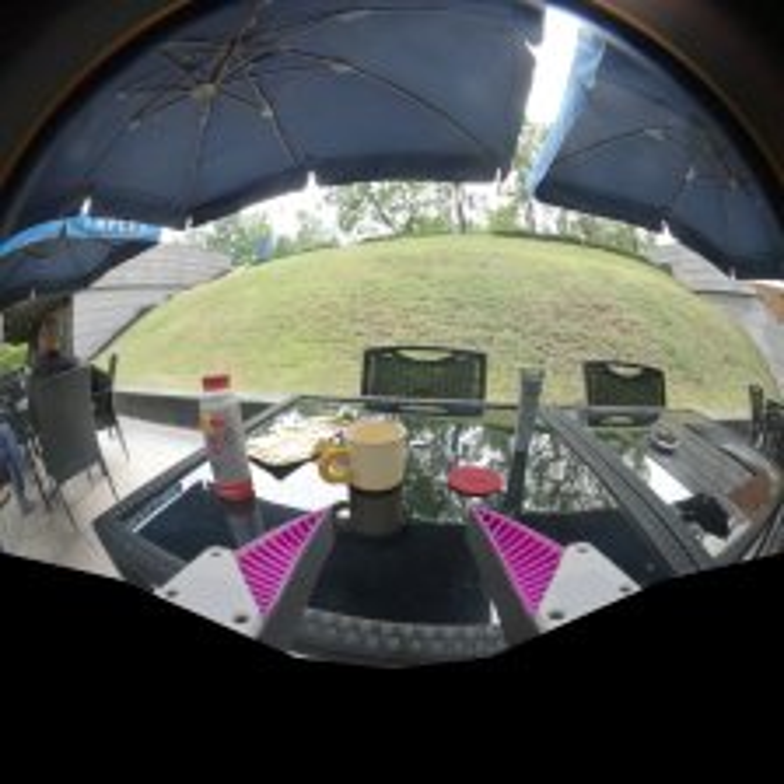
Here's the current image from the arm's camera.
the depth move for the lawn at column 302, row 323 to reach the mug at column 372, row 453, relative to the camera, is closer
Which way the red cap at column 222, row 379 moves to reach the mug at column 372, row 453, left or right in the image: right.
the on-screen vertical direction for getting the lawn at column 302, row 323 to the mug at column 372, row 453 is down
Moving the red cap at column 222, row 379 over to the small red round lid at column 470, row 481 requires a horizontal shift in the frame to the right.
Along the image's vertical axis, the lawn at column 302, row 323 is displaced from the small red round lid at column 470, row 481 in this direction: up.
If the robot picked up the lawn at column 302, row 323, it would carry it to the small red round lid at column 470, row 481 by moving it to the right in the frame.
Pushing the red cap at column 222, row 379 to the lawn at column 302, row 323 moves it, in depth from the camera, farther
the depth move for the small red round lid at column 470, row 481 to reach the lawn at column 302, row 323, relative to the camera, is farther
